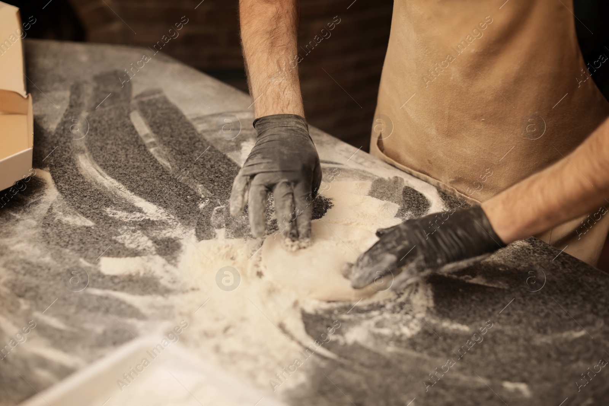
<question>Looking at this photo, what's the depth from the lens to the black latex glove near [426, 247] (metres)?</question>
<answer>0.703m</answer>
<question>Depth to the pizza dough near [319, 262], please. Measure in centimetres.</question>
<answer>74.9cm</answer>
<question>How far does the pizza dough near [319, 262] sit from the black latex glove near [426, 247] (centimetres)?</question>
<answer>15.0cm</answer>
